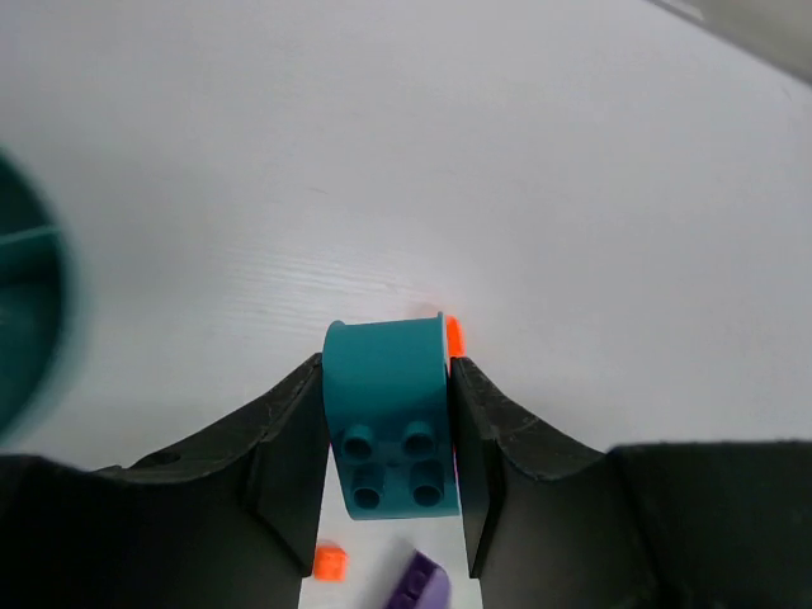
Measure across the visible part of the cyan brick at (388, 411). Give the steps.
Physical size ~ 5.4 cm
Endpoints: (382, 322), (396, 517)
Size in the image = sqrt((396 - 382)**2 + (517 - 322)**2) = 196 px
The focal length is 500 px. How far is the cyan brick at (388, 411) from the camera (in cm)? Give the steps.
Depth = focal length * physical size / size in the image = 500 * 5.4 / 196 = 13.8 cm
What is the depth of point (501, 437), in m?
0.084
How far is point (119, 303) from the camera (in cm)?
26.8
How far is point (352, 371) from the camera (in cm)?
12.8
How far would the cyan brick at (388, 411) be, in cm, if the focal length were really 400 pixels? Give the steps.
Depth = focal length * physical size / size in the image = 400 * 5.4 / 196 = 11.0 cm
